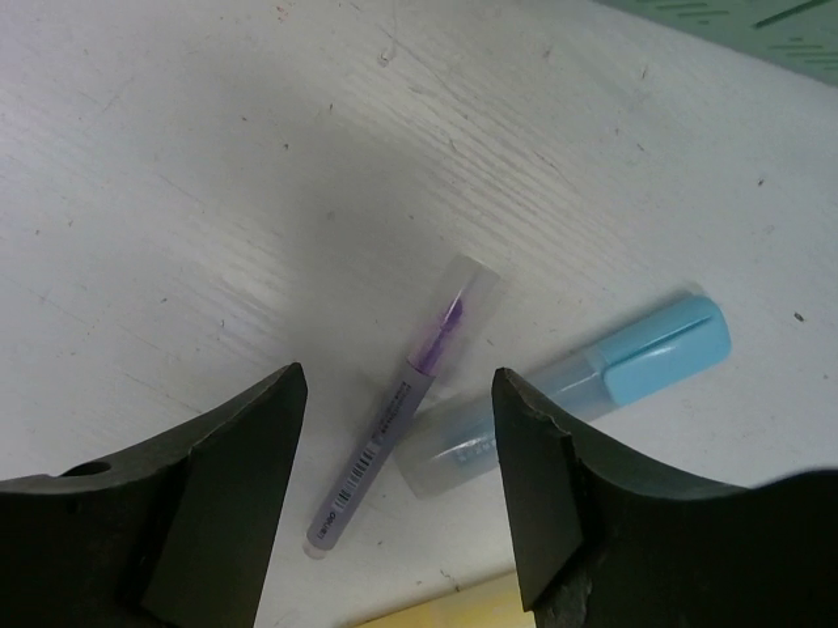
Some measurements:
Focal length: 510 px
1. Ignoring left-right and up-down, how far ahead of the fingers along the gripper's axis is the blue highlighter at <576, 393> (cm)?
0.6 centimetres
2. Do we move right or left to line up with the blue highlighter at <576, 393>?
Right
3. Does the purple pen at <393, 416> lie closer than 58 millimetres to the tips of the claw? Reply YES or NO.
YES
